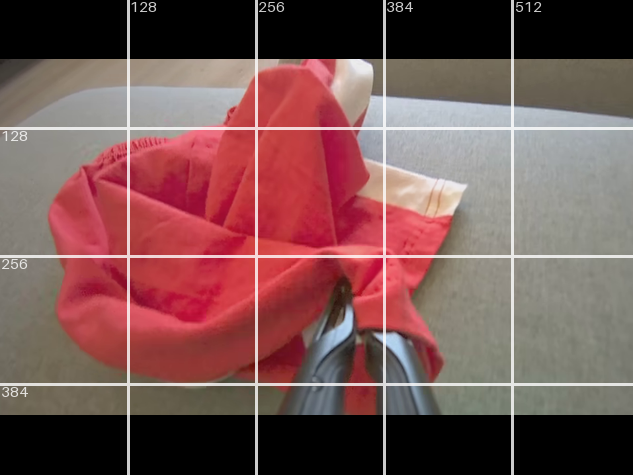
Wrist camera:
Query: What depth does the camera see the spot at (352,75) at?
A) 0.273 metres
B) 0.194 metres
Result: B
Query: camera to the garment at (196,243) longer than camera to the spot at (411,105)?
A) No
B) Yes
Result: A
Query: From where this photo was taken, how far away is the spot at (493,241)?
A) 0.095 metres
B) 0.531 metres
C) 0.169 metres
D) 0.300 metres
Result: C
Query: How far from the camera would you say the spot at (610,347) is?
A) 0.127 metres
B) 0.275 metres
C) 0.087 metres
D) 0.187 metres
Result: A
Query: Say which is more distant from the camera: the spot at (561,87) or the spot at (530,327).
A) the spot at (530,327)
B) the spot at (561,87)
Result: B
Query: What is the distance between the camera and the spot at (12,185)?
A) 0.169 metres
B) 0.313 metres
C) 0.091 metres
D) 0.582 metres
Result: B
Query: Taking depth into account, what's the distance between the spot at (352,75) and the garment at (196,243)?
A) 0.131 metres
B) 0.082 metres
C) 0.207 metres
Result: A
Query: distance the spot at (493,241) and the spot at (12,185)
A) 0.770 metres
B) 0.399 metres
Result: B
